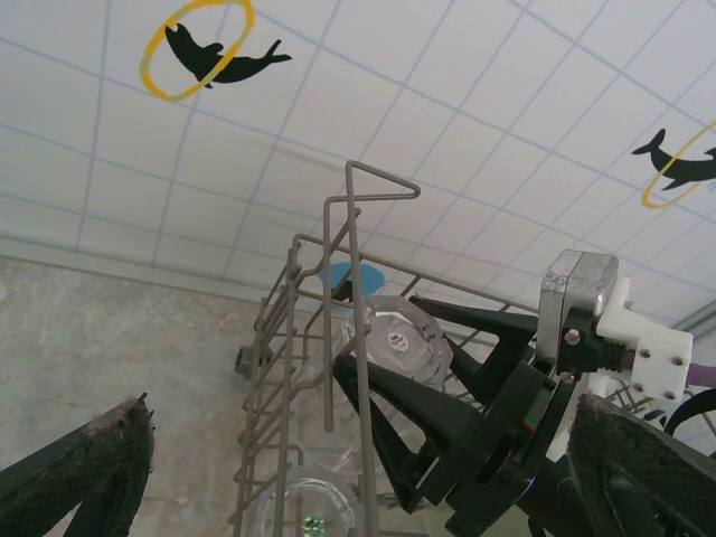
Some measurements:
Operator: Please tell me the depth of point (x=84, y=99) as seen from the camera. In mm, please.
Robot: 350
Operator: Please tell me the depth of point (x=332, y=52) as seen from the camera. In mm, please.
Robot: 351
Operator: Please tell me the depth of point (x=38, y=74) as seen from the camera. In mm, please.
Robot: 332
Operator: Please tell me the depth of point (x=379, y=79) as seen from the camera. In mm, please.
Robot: 375
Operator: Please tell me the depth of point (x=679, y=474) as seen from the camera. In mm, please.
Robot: 64
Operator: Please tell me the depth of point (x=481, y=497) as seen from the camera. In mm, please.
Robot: 183
